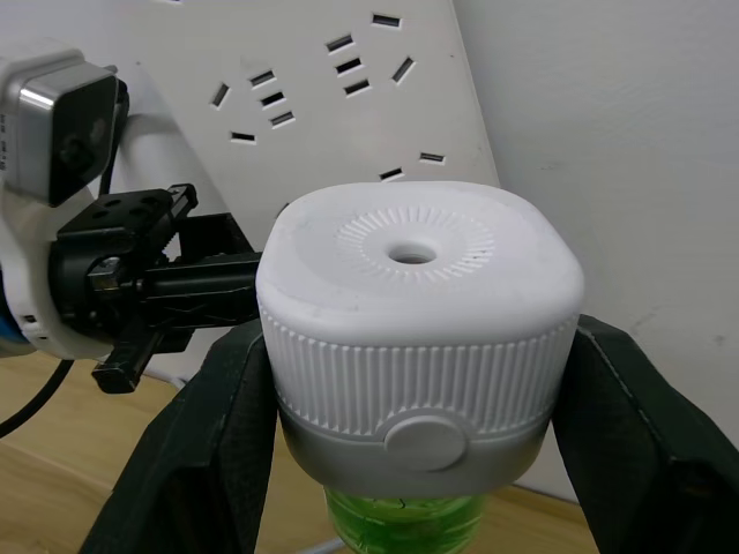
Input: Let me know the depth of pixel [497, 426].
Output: 7.4 centimeters.
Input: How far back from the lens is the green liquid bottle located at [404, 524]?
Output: 8.8 centimeters.
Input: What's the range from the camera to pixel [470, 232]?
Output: 8.7 centimeters.
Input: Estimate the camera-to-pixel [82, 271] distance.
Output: 14.0 centimeters.
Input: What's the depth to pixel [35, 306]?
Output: 13.4 centimeters.
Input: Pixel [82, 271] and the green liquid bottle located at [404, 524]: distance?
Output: 12.0 centimeters.
